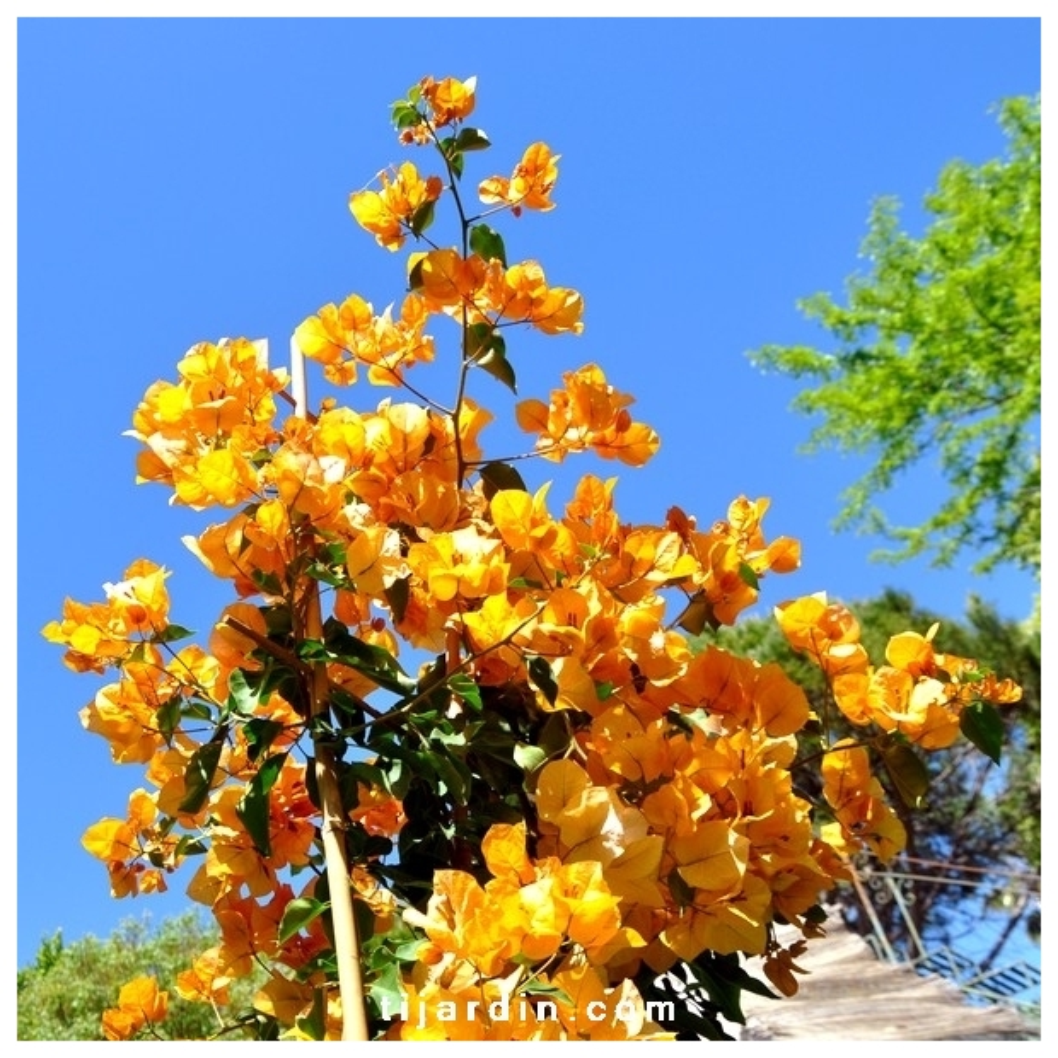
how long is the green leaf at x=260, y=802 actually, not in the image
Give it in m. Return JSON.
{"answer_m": 0.08}
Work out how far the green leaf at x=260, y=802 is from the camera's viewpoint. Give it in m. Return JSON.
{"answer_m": 1.48}
